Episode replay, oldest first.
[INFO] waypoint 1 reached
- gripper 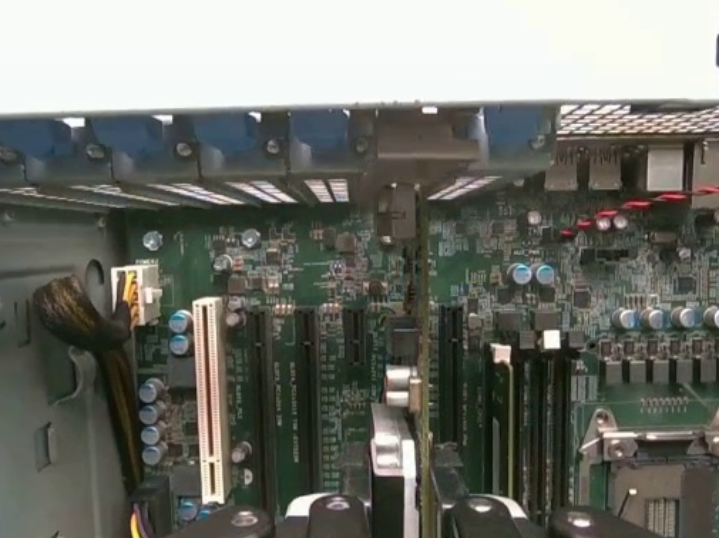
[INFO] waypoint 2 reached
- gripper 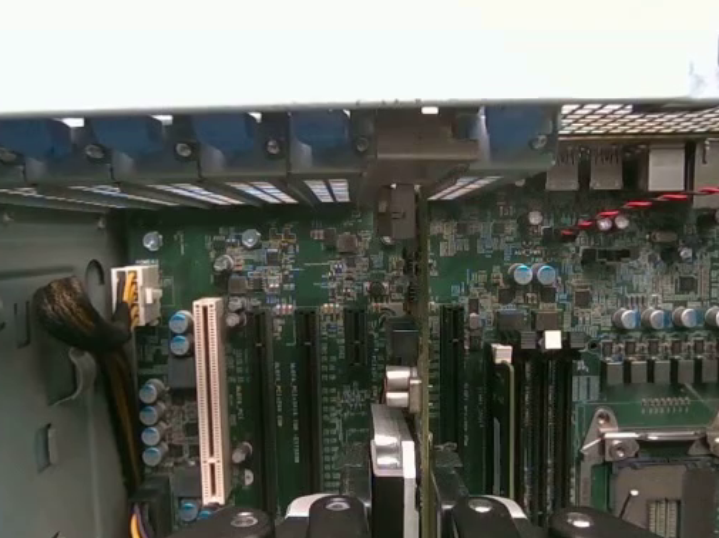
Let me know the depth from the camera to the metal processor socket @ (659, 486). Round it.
About 24 centimetres.

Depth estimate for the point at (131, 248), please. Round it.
About 24 centimetres.

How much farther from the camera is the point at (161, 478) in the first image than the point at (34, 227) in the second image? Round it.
6 centimetres.

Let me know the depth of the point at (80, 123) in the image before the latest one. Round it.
About 13 centimetres.

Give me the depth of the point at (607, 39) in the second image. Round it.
About 9 centimetres.

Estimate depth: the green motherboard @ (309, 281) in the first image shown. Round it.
About 24 centimetres.

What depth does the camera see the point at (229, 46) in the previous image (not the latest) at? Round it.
About 9 centimetres.

